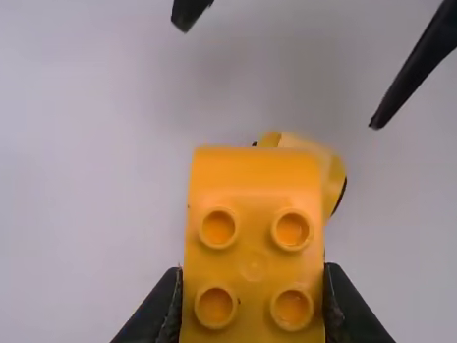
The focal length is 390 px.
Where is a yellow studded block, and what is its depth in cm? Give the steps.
Pixel: (254, 326)
Endpoints: (184, 265), (323, 265)
Size in pixels = 323 - 184 = 139 px
Actual size ≈ 3.1 cm
Depth = focal length * actual size / size in pixels = 390 * 3.1 / 139 = 8.7 cm
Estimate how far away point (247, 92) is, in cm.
27.6
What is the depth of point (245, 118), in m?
0.27
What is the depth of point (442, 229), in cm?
24.5
